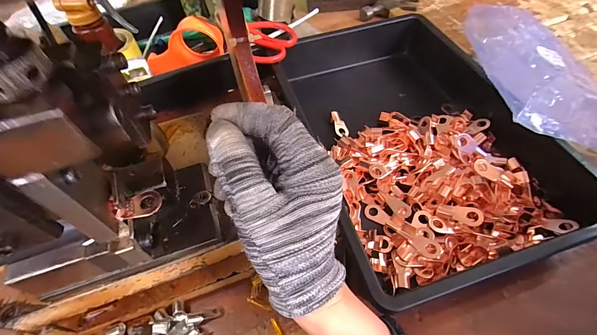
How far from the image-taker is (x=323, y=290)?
0.573 feet

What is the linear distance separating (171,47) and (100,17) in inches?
3.82

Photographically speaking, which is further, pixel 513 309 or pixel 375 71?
pixel 375 71

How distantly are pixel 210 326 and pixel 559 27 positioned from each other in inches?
28.97

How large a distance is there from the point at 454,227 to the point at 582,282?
5.03 inches

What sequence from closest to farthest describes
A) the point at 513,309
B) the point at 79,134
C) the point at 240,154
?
the point at 79,134, the point at 240,154, the point at 513,309

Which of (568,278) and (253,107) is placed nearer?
(253,107)

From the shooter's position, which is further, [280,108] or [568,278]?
[568,278]

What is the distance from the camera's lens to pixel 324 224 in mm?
170

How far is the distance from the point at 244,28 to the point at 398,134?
22.6 centimetres

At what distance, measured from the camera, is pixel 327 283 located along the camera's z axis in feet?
0.58

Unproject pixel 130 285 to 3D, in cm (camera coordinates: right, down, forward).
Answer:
(-13.0, 9.2, 23.8)

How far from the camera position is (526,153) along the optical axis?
38.1 centimetres

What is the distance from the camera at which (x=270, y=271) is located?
6.68 inches

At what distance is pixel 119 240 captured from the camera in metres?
0.21

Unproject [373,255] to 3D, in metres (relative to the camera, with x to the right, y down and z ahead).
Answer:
(0.076, 0.089, 0.309)

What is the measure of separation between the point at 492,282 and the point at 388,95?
31.7 centimetres

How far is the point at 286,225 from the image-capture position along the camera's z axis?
0.16 m

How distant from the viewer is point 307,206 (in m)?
0.17

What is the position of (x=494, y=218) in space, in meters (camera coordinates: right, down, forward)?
(0.194, 0.051, 0.304)

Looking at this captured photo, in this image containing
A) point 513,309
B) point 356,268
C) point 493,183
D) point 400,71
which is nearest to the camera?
point 356,268

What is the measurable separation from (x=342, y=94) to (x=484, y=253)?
0.34 meters

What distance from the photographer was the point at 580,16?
57.8cm
